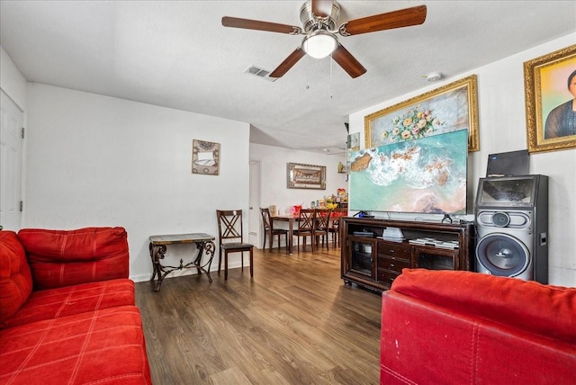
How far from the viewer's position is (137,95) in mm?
3443

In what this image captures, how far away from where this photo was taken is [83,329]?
128cm

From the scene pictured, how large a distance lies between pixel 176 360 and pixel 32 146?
2.99m

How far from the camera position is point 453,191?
8.73ft

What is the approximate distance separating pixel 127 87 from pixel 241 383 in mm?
3311

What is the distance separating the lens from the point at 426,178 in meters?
2.91

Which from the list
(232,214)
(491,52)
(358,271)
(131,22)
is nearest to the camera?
(131,22)

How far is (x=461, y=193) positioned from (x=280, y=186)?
430 cm

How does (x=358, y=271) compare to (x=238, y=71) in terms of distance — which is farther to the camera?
(x=358, y=271)

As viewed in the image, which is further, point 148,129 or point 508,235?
point 148,129

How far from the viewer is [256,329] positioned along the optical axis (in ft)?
7.44

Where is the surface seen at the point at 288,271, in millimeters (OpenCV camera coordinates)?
(7, 1228, 4188)

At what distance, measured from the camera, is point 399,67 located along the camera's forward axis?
269 centimetres

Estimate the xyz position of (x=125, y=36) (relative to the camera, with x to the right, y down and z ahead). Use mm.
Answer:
(-1333, -1281, 2203)

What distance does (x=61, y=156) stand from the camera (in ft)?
10.5

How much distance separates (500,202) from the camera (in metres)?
2.18

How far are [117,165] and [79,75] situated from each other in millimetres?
1116

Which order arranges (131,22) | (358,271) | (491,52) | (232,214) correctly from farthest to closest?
(232,214) > (358,271) > (491,52) > (131,22)

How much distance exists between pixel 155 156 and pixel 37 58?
1532 millimetres

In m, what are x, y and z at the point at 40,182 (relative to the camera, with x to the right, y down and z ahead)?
(-2.84, -0.12, 3.09)

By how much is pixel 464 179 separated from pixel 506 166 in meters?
0.34

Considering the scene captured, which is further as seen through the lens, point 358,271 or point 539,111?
point 358,271

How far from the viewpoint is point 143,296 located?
3035mm
